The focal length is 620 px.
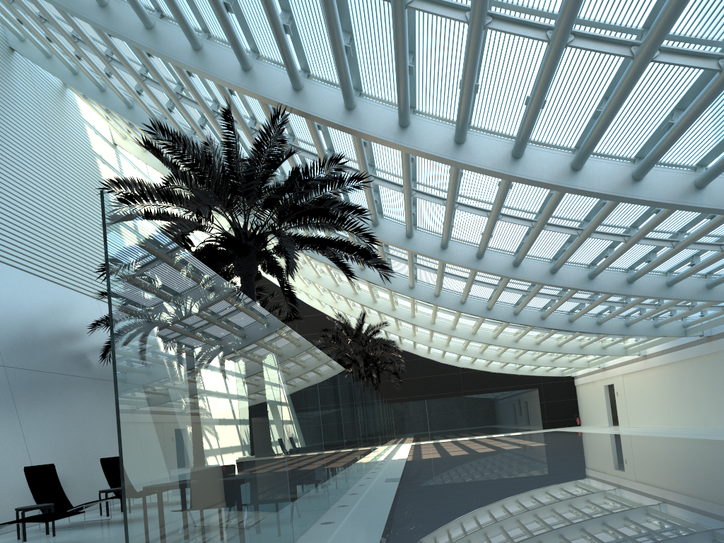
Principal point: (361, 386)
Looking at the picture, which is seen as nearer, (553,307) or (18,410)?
(18,410)

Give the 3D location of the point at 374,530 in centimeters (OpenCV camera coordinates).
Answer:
(15, 178, 760)

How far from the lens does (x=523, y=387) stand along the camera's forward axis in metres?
40.1

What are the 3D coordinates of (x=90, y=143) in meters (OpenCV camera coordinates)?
(-9.34, -8.35, 21.18)

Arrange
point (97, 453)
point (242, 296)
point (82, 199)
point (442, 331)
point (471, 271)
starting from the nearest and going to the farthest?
point (242, 296)
point (97, 453)
point (471, 271)
point (82, 199)
point (442, 331)

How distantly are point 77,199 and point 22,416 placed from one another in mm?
8911

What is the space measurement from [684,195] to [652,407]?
64.4 feet

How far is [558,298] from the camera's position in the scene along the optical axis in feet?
61.7

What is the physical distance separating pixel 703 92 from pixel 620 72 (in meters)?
1.05

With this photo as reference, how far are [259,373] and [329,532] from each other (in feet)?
7.80

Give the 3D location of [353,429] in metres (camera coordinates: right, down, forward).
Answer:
(-0.20, 1.04, 14.84)

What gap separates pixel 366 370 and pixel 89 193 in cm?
2082

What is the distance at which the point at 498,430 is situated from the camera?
38.8m

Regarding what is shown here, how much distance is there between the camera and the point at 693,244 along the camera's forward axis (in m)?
12.7

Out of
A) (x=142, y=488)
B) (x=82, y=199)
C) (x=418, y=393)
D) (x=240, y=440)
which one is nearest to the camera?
(x=142, y=488)

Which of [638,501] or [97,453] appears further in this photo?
[97,453]

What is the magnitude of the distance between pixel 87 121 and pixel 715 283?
20.5 meters

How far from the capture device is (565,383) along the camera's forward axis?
39.9 m

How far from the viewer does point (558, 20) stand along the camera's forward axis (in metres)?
6.65

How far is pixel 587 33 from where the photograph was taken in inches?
273

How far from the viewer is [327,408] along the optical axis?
1077cm

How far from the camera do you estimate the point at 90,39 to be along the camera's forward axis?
43.7 ft
